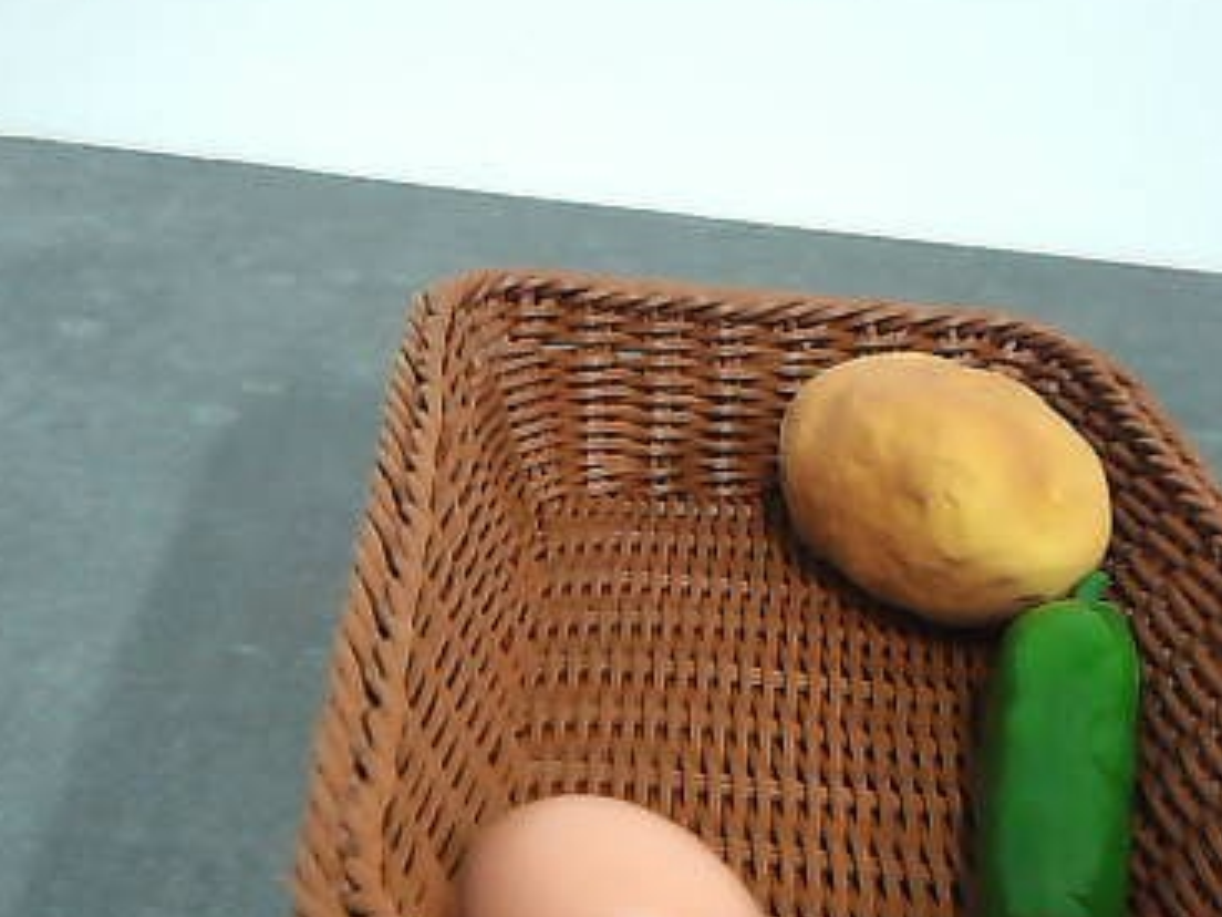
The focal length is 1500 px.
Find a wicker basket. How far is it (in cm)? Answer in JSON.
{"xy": [446, 536], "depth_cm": 32.0}
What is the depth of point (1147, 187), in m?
0.707
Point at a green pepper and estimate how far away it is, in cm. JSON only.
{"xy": [1057, 805], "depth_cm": 29.2}
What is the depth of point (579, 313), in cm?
42.6
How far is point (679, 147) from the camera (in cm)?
70.3
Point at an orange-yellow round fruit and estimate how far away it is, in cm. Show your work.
Pixel: (941, 483)
Opposite edges: (778, 450), (1110, 533)
Span in the image = sqrt((1110 - 778)^2 + (533 - 450)^2) = 342 px
Real span: about 8.6 cm
Depth = focal length * real span / span in the image = 1500 * 8.6 / 342 = 37.7 cm
